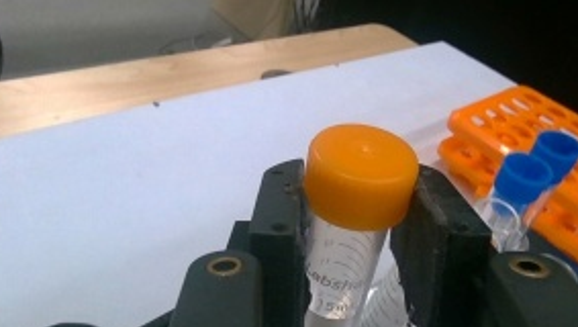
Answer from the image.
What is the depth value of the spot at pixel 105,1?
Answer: 2.106 meters
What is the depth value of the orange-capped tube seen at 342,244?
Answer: 0.097 meters
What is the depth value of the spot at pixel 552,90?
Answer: 1.063 meters
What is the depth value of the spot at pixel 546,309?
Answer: 0.060 meters
